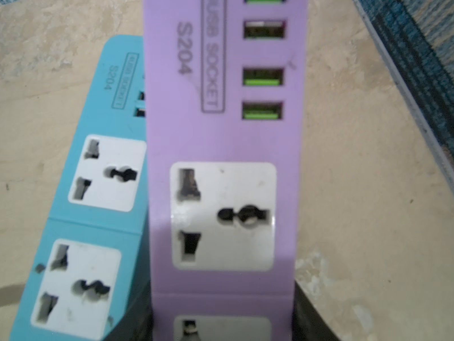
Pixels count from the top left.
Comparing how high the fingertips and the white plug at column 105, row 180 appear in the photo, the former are lower.
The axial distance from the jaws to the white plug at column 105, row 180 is 2.2 cm.
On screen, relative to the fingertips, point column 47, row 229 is higher.
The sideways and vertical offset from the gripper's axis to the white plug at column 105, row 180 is 5.9 cm to the left and 3.9 cm up.
